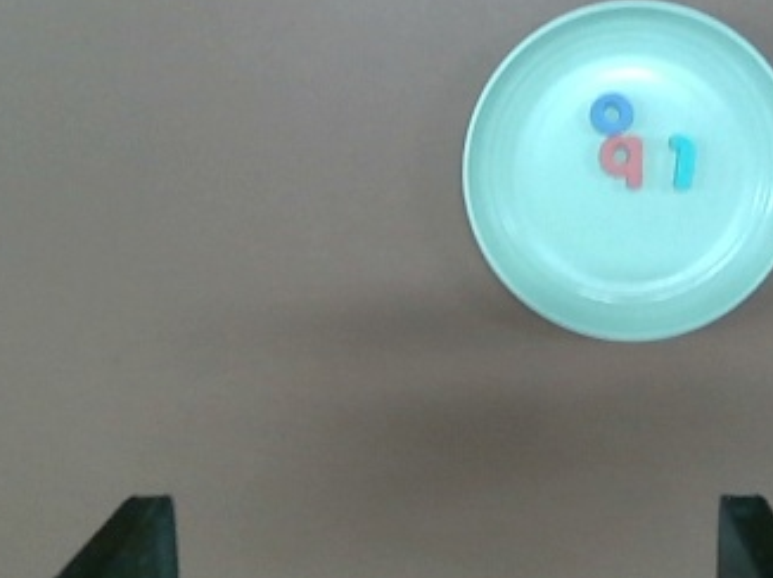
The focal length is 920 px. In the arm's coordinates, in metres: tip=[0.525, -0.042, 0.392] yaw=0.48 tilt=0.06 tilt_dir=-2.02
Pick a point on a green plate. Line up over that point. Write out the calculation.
Green plate: at (548, 233)
Where the gripper would land: (523, 192)
Gap right in the picture: about 0.014 m
Gap up in the picture: about -0.024 m
Picture right, in the arm's axes = (cos(yaw), sin(yaw)) = (cos(0.48), sin(0.48)) = (0.887, 0.462)
Picture up, in the arm's axes = (-sin(yaw), cos(yaw)) = (-0.462, 0.887)
Move = gap right * picture right + gap up * picture up = 0.014 * (0.887, 0.462) + (-0.024) * (-0.462, 0.887) = (0.024, -0.015) m
New position = tip + move = (0.525, -0.042) + (0.024, -0.015) = (0.549, -0.057) m
Distance to move = sqrt(0.024^2 + (-0.015)^2) = 0.028 m
Lined up to begin with (within 0.02 m)? 0.028 >= 0.02, so no
